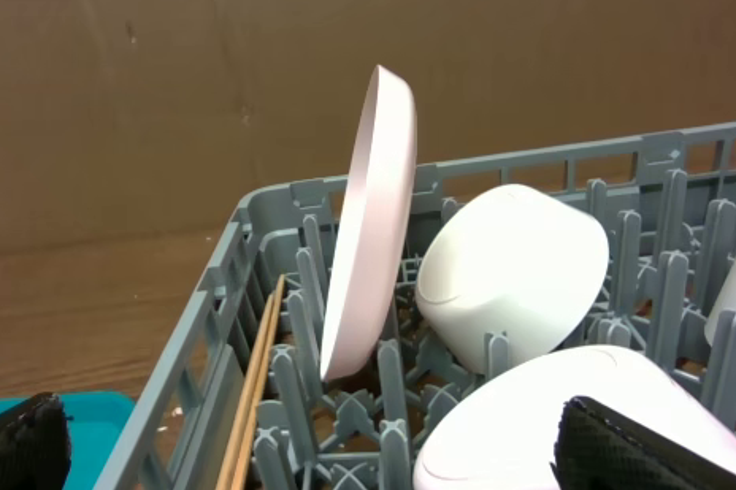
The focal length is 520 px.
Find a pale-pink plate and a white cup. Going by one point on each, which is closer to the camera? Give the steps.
Pale-pink plate: at (381, 175), depth ≈ 22.2 cm
White cup: at (514, 265), depth ≈ 26.7 cm
Depths: 22.2 < 26.7
Closer to the camera: pale-pink plate
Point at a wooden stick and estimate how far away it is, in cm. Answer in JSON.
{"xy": [264, 333], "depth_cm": 38.5}
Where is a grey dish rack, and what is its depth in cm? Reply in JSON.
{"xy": [673, 213], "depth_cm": 37.1}
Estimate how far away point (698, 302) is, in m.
0.349
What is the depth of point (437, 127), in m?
0.591
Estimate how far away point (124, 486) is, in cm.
19.7
